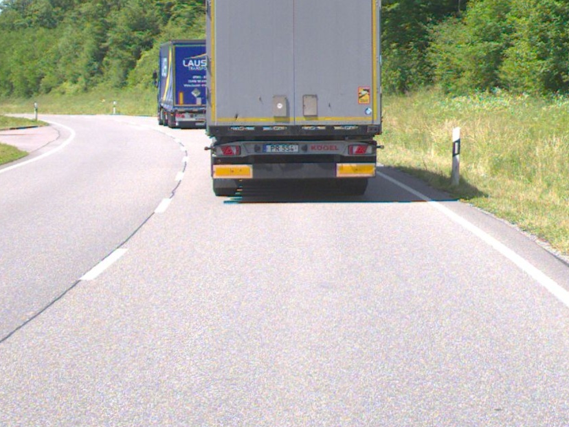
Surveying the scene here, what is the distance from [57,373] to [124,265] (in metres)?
8.68

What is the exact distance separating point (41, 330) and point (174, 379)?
2990mm

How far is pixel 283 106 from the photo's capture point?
33.4 m

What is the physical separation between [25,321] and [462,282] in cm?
439

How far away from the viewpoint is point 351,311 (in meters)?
17.2

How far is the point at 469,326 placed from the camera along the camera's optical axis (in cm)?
1587

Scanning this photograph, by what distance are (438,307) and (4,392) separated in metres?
5.43

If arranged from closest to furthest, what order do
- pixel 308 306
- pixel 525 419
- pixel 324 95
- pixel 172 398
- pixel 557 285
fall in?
1. pixel 525 419
2. pixel 172 398
3. pixel 308 306
4. pixel 557 285
5. pixel 324 95

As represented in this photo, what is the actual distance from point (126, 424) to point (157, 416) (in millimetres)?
302

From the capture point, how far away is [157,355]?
14.4m

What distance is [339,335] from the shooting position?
1540 cm

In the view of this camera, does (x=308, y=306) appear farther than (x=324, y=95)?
No

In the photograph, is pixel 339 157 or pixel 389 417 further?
pixel 339 157

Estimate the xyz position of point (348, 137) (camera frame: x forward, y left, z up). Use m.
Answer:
(36.60, -1.00, 1.17)

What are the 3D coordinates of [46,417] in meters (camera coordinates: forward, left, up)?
(11.47, 1.14, -0.97)

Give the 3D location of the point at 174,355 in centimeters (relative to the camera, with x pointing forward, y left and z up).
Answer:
(1443, 67, -86)

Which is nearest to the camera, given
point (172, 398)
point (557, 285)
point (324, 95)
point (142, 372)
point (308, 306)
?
point (172, 398)

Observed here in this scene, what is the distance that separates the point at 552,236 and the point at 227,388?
532 inches

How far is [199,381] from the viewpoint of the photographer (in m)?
13.0

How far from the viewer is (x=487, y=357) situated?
1417 centimetres

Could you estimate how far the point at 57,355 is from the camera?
1433 centimetres

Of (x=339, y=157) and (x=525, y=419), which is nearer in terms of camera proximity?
(x=525, y=419)

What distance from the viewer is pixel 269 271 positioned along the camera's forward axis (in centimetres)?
2107
